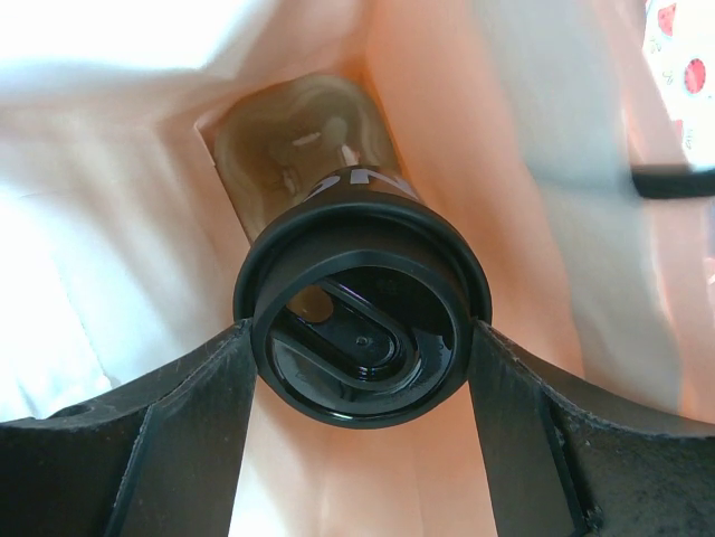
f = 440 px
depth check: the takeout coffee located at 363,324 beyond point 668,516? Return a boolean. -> True
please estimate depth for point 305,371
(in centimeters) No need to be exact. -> 15 cm.
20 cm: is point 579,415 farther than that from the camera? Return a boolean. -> False
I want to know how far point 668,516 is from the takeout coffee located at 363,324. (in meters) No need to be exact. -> 0.09 m.
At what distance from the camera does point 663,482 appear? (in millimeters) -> 53 mm.
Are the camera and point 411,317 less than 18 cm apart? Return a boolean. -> True
